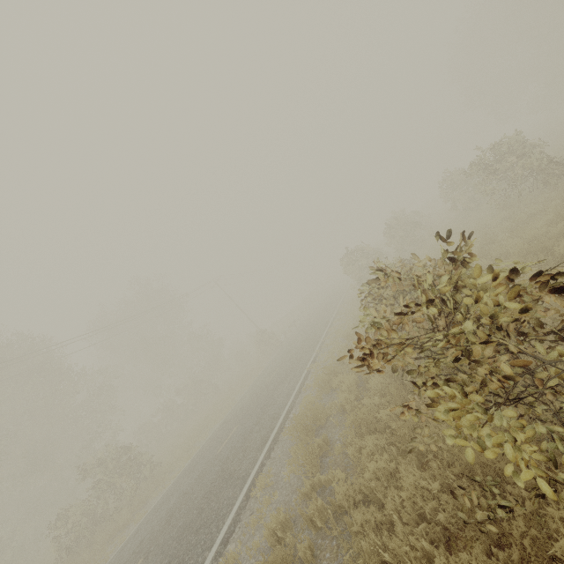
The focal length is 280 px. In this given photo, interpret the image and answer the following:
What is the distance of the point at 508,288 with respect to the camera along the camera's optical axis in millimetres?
2619

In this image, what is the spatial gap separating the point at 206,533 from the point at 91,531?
11.3 meters

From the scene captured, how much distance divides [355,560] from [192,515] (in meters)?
6.31

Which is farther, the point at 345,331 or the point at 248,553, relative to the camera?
the point at 345,331

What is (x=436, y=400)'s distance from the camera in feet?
12.0

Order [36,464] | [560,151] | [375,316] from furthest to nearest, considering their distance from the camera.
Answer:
[36,464] > [560,151] > [375,316]

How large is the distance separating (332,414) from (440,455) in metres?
4.07

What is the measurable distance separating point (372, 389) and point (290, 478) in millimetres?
3047

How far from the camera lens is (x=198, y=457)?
13586 mm

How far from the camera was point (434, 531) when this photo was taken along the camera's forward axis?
11.9 ft

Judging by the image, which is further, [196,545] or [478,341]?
[196,545]

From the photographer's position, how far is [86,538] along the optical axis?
13609mm

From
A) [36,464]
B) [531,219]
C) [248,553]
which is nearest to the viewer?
[248,553]

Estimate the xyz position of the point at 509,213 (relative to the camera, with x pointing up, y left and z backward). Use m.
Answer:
(3.17, -10.56, -13.08)

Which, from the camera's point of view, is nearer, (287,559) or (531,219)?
(287,559)

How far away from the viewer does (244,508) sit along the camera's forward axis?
7270 mm

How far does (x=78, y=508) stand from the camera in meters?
14.5

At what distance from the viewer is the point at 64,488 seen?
2172 centimetres

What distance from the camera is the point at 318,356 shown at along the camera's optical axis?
49.3 ft

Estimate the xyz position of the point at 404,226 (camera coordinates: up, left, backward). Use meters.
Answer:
(4.53, -10.12, -23.20)
